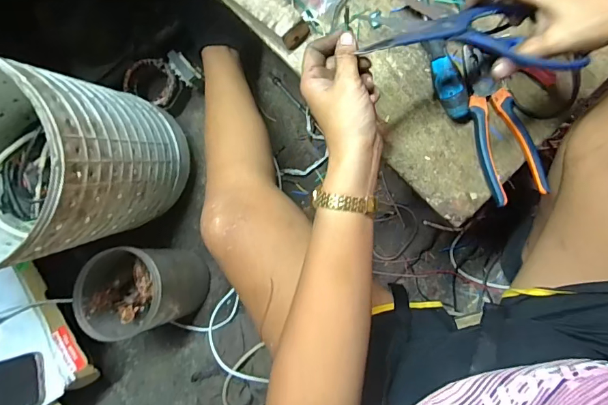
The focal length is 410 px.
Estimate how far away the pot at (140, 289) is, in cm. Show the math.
Edge pixels: (73, 313), (204, 261)
Real size ≈ 24.2 cm
Size in pixels = √((204 − 73)² + (313 − 261)²) = 141 px
Depth = focal length × real size / size in pixels = 410 × 24.2 / 141 = 70.4 cm
